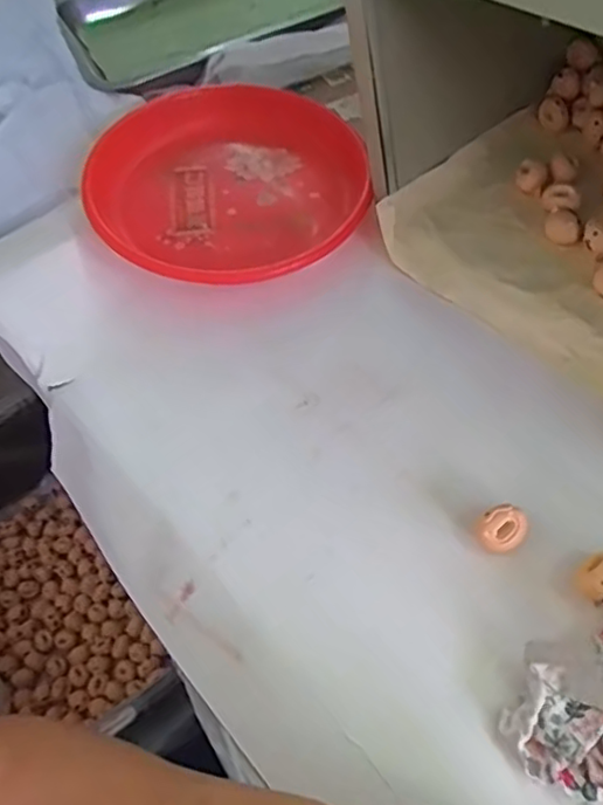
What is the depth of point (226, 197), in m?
0.598
